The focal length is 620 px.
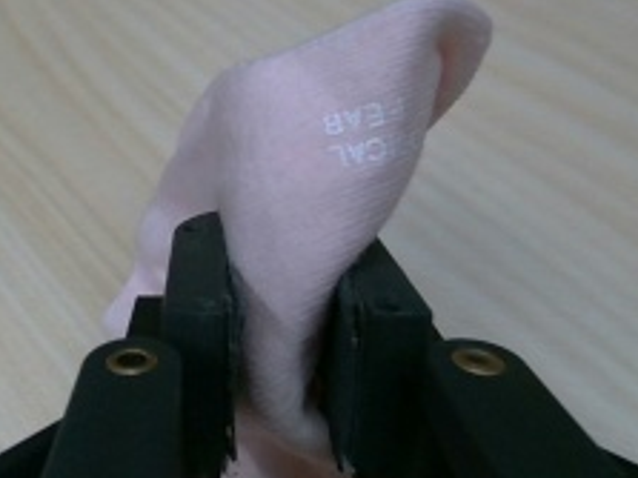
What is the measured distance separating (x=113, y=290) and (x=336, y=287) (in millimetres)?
114

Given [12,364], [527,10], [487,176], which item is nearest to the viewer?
[12,364]

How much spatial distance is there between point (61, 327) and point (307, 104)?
0.417 ft

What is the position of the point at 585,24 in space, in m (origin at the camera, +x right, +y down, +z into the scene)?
(0.084, -0.069, 0.214)

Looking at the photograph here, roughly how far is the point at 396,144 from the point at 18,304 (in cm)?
14.3

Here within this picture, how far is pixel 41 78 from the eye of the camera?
21.1cm

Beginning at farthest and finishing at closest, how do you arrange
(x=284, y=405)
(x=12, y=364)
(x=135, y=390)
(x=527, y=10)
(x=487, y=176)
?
(x=527, y=10), (x=487, y=176), (x=12, y=364), (x=284, y=405), (x=135, y=390)

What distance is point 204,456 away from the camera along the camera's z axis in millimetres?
79

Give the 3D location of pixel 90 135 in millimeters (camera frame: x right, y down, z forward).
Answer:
(-77, -35, 200)

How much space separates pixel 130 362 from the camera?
0.229 ft

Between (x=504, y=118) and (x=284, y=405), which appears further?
(x=504, y=118)

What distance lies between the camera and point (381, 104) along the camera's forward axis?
78mm

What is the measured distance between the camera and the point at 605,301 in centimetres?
17.6

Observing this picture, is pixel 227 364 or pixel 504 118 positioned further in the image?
pixel 504 118

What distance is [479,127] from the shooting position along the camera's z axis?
19.9 centimetres

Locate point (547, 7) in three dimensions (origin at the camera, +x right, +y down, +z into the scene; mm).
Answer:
(73, -76, 217)

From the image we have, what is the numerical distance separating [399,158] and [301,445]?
1.72 inches

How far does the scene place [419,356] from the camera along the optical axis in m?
0.077

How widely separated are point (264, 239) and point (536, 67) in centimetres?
15.5

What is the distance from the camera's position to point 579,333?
0.173 metres

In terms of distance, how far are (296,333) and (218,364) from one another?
0.040ft

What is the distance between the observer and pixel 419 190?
0.190 m
